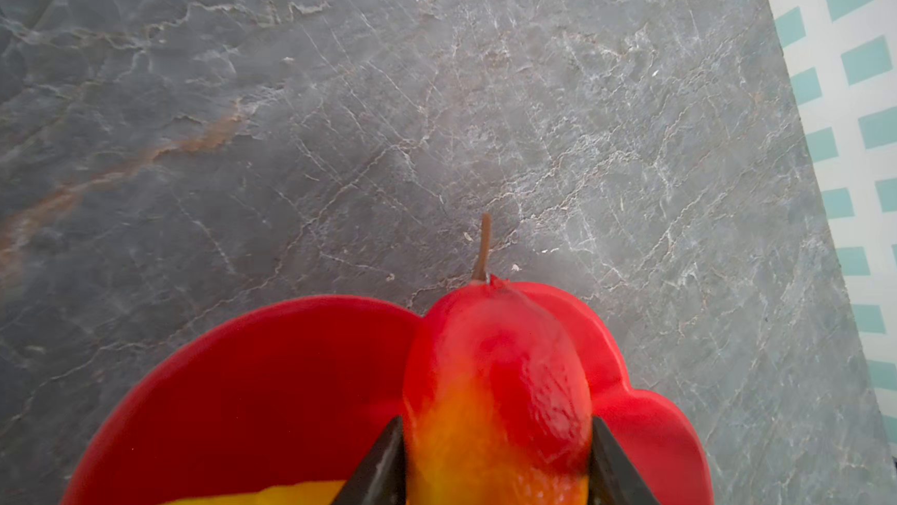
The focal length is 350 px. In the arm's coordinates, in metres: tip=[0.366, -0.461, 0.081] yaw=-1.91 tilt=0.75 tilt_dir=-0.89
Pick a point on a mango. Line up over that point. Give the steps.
Mango: pixel (493, 366)
Where the gripper would land: (486, 443)
Offset right in the picture ≈ -0.009 m, ignoring height (the point only appears right of the landing spot because of the viewpoint)
Offset up in the picture ≈ 0.023 m
Picture right, in the arm's axes = (cos(yaw), sin(yaw)) = (cos(-1.91), sin(-1.91)) = (-0.333, -0.943)
Picture up, in the arm's axes = (-sin(yaw), cos(yaw)) = (0.943, -0.333)
Move = offset right * picture right + offset up * picture up = -0.009 * (-0.333, -0.943) + 0.023 * (0.943, -0.333) = (0.025, 0.001) m
Target = tip + move = (0.366, -0.461) + (0.025, 0.001) = (0.391, -0.460) m
Length of the move = sqrt(0.025^2 + 0.001^2) = 0.025 m
Lined up already (within 0.02 m)? 0.025 >= 0.02, so no
